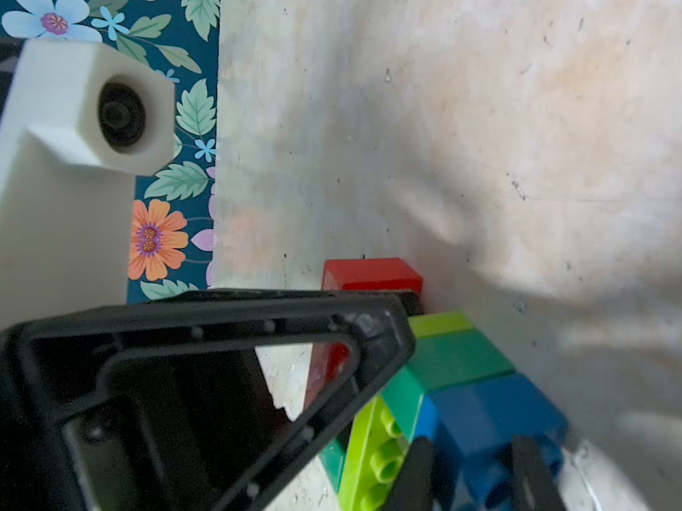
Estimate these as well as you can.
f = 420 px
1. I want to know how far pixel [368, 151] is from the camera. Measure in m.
0.194 metres
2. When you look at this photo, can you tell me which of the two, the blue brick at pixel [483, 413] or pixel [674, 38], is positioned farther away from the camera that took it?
the blue brick at pixel [483, 413]
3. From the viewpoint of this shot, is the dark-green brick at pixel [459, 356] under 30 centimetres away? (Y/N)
Y
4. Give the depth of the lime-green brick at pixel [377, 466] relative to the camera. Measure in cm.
12.5 centimetres
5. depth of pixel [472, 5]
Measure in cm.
12.4 centimetres
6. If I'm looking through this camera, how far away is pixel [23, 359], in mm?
109 millimetres
